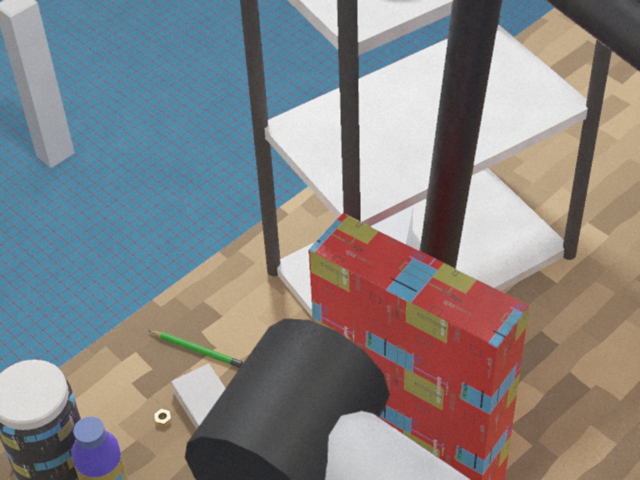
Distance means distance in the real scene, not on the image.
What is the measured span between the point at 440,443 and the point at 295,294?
0.331 meters

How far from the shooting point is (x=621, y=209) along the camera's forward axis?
1611mm

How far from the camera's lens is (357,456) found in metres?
0.893

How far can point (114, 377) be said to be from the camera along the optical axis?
146.6 cm

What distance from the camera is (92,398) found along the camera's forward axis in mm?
1447

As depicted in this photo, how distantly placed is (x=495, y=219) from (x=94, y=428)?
0.582 meters

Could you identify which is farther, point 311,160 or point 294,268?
point 294,268

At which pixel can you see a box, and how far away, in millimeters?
[426, 342], 1165 millimeters

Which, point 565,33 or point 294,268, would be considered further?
point 565,33

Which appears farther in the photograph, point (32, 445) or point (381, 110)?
point (381, 110)

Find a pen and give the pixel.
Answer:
(198, 348)

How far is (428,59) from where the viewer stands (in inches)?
56.76

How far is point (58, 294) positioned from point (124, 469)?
143.3 centimetres

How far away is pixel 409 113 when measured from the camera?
1.384 m

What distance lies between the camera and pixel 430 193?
121.1 cm

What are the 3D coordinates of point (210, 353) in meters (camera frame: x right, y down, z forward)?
(-0.126, 0.130, 1.474)

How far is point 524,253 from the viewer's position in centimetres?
154.9

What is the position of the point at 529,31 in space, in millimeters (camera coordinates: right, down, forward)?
(301, -300, 1847)

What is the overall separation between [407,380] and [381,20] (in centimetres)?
34.3
